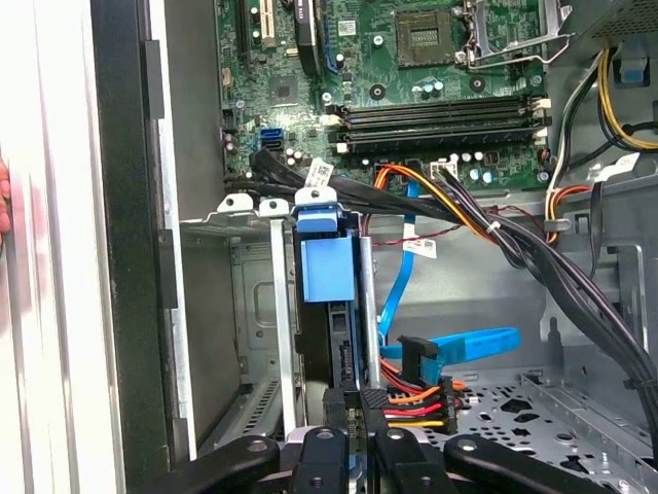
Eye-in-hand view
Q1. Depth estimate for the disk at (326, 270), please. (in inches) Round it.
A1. Approx. 7 inches.

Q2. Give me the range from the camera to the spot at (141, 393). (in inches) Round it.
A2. Approx. 6 inches.

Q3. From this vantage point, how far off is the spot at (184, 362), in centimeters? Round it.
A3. Approx. 16 centimeters.

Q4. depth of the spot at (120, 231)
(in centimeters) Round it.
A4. Approx. 16 centimeters.

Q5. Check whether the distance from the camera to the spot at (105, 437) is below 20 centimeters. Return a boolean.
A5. False

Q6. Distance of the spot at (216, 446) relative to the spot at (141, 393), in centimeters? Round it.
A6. Approx. 7 centimeters.

